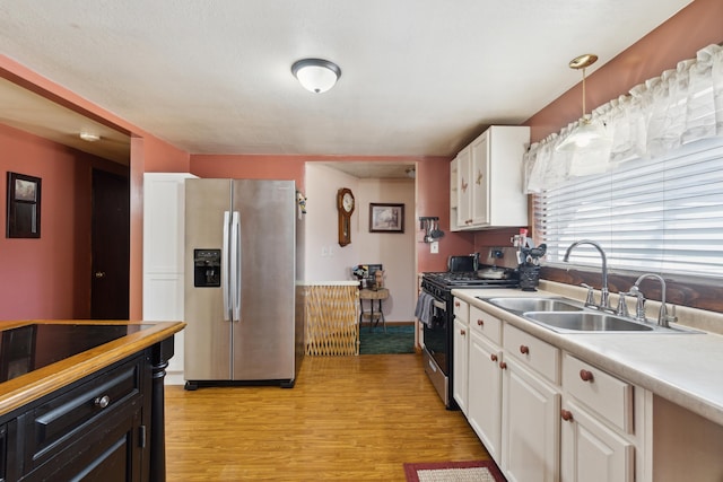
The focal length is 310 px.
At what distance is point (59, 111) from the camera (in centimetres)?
243

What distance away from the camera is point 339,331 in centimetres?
346

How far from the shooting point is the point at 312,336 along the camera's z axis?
3.46m

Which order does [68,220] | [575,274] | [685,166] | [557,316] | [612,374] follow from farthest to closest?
[68,220], [575,274], [557,316], [685,166], [612,374]

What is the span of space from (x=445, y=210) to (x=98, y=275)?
4137mm

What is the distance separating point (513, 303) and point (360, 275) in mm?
2648

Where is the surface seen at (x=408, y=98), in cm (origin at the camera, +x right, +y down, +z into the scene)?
(32, -98, 215)

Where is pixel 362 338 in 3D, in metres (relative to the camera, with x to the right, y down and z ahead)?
(0.01, 1.28, 4.09)

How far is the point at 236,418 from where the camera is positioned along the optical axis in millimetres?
2240

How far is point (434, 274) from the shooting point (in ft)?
9.80

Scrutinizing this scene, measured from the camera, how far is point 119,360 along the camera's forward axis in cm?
102

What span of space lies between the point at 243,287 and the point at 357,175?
2454 millimetres

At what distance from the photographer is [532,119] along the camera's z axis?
2455mm

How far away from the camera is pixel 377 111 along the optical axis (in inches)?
92.7

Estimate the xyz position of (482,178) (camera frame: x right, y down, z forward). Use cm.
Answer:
(100, -51, 255)

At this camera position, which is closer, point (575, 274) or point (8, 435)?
point (8, 435)

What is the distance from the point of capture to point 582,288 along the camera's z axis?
1.84 metres

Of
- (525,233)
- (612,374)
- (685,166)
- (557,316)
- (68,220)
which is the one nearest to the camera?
(612,374)

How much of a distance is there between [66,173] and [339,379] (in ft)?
11.6

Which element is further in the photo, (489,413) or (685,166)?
(489,413)

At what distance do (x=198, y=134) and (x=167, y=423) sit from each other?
2.41m

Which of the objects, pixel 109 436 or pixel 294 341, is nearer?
pixel 109 436

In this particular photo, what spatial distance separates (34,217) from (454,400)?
13.3 feet
